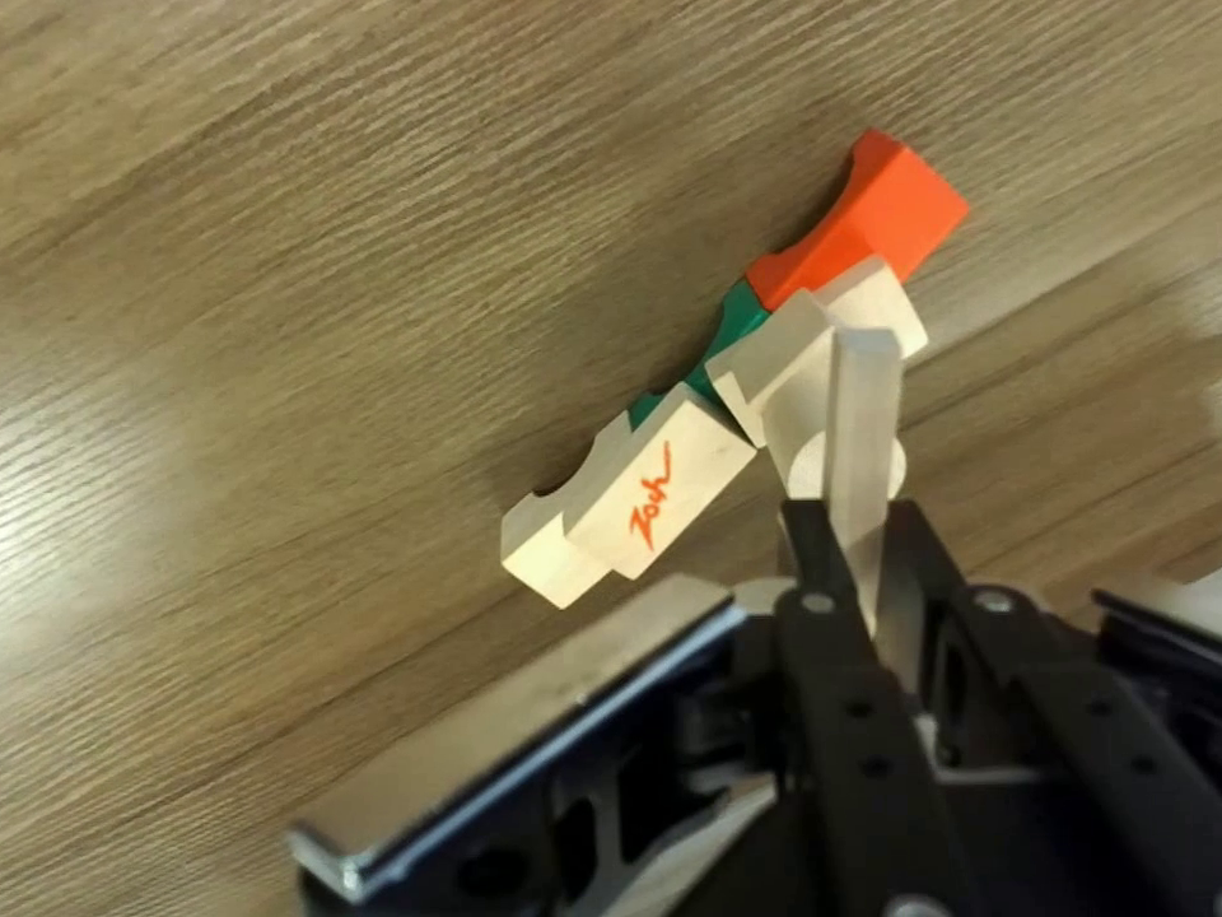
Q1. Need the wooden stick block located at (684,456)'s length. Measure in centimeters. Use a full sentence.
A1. In the real world, the longest dimension of the wooden stick block located at (684,456) is about 6.2 cm.

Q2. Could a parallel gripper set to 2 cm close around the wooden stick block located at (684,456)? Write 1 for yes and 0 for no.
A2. 0

